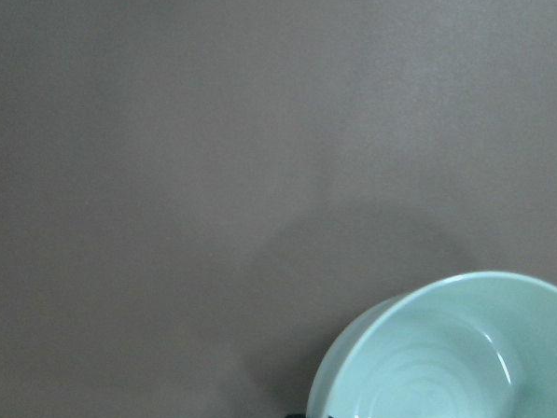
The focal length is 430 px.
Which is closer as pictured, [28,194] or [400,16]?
[28,194]

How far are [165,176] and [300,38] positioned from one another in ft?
0.278

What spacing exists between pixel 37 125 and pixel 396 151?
15.3cm

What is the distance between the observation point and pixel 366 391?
18.5 cm

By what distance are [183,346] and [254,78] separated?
0.117 m

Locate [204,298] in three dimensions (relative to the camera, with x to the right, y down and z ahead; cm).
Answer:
(-3.1, 3.7, 18.1)

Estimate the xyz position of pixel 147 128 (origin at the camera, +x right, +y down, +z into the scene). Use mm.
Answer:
(-55, -34, 182)

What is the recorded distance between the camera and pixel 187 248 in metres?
0.180

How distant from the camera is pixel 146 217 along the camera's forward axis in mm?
179

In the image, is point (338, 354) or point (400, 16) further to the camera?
point (400, 16)

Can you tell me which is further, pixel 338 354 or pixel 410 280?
pixel 410 280

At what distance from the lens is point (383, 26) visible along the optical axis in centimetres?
19.7

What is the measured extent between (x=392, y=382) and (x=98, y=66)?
183 mm

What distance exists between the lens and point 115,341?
17.6 centimetres

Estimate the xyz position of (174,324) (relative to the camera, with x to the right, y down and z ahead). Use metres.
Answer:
(-0.043, 0.047, 0.179)

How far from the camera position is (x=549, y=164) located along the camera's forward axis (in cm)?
20.4

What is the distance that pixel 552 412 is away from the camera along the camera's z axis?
0.587ft

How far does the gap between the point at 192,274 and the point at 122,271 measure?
1.11 inches

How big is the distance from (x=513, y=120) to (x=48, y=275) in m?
0.215

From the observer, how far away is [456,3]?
20.3cm

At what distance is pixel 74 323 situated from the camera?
17.4 cm
